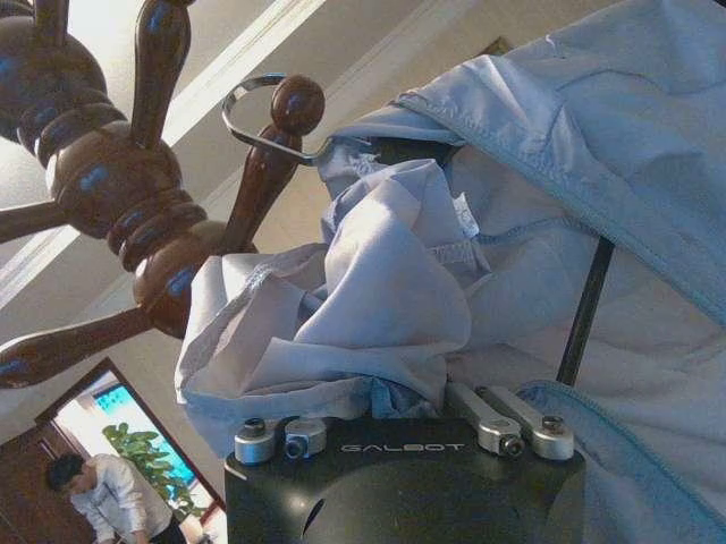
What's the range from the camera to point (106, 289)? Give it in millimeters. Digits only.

3577

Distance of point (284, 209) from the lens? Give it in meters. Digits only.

3.404

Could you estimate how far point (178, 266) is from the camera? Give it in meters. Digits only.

0.289

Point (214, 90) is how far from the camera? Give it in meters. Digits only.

2.351

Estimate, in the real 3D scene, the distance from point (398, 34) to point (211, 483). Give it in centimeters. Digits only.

381.0

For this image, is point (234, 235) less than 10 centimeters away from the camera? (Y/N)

N.

